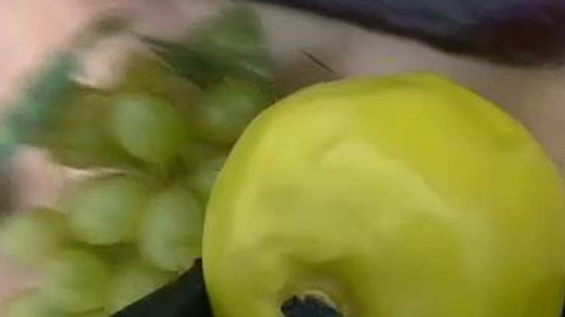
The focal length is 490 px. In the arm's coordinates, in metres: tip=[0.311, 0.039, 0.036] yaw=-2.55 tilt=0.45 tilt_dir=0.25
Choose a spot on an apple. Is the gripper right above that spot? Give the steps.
Apple: at (385, 246)
Where the gripper would land: (390, 277)
Offset right in the picture ≈ 0.009 m
Offset up in the picture ≈ 0.018 m
Picture right, in the arm's axes = (cos(yaw), sin(yaw)) = (cos(-2.55), sin(-2.55)) = (-0.830, -0.558)
Picture up, in the arm's axes = (-sin(yaw), cos(yaw)) = (0.558, -0.830)
Move = offset right × picture right + offset up × picture up = 0.009 × (-0.830, -0.558) + 0.018 × (0.558, -0.830) = (0.003, -0.020) m
Goal = tip + move = (0.311, 0.039) + (0.003, -0.020) = (0.314, 0.019) m
Length of the move = √(0.003² + (-0.020)²) = 0.02022 m
Lined up (within 0.02 m)? 0.02022 ≥ 0.02, so no
